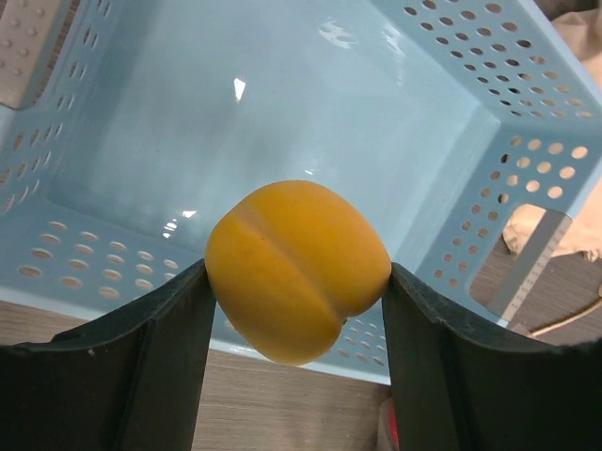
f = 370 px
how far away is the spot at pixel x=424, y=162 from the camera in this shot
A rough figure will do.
Approx. 28 cm
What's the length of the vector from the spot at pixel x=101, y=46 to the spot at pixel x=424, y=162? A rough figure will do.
Approx. 22 cm
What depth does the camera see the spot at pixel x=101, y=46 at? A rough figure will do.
Approx. 17 cm
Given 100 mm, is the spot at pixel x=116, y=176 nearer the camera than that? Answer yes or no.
No
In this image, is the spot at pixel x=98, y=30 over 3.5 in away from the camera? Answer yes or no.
Yes
